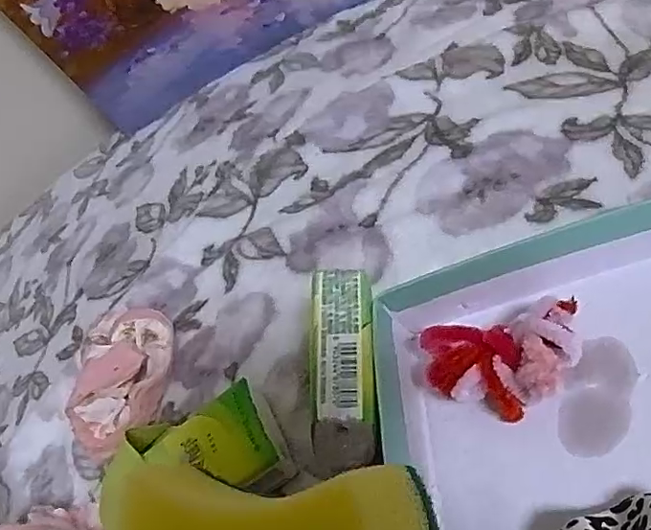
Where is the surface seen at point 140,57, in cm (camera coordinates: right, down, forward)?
(-16.0, -19.3, 48.5)

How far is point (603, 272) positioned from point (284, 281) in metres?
0.16

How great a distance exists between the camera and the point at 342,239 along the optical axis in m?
0.30

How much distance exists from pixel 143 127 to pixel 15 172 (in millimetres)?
209

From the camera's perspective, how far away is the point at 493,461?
192mm

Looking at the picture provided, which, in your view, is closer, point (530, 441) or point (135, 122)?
point (530, 441)

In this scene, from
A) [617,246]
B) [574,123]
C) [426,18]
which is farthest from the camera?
[426,18]

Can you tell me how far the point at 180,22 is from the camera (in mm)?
465

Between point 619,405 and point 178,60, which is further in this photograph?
point 178,60

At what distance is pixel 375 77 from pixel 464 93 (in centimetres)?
7.6

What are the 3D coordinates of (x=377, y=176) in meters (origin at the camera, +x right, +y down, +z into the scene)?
(0.027, -0.047, 0.309)

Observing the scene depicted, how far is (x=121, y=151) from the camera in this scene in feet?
1.74

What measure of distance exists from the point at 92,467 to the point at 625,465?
0.28m

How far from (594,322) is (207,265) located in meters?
0.22

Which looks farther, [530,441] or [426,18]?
[426,18]

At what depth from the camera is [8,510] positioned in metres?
0.34

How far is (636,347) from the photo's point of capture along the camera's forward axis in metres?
0.19

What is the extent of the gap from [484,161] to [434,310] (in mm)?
92

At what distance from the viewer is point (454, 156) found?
0.29m

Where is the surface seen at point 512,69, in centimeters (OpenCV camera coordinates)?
(10.1, -11.5, 30.9)

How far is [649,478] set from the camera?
160 mm

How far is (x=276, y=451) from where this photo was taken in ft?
0.78

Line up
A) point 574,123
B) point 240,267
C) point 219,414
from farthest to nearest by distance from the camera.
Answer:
point 240,267
point 574,123
point 219,414
